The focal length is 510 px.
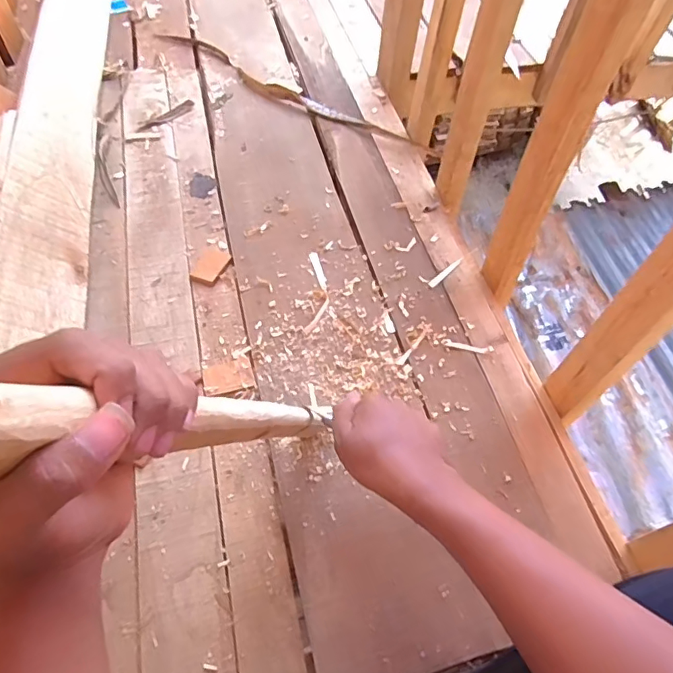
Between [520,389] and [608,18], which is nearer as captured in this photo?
[608,18]

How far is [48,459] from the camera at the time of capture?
0.587 ft

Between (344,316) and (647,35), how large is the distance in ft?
3.37

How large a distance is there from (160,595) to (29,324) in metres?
0.35

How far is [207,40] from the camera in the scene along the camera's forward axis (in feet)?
3.67

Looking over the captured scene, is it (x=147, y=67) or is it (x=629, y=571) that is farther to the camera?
(x=147, y=67)

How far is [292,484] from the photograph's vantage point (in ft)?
1.87

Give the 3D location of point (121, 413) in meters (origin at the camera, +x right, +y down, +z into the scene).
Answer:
(-0.081, 0.029, 0.192)

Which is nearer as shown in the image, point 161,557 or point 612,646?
point 612,646

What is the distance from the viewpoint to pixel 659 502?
107.5 centimetres

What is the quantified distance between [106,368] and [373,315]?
532 mm

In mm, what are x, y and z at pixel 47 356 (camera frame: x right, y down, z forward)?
(-116, 8, 203)

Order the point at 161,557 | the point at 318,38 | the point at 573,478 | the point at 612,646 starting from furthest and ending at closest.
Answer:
the point at 318,38 > the point at 573,478 > the point at 161,557 > the point at 612,646

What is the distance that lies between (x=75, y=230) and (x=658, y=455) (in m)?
1.22

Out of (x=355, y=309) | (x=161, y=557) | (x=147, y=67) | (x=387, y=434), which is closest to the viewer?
(x=387, y=434)

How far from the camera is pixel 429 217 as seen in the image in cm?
83.7

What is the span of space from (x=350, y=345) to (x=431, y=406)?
0.13 metres

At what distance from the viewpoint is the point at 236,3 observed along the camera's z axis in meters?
1.22

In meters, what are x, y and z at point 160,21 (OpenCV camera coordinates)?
(-0.399, -0.714, 1.152)

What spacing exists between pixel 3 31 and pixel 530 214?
106.2cm

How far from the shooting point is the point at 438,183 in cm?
88.4

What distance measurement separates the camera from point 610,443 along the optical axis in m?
1.13

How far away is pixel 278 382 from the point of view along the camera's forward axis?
25.26 inches
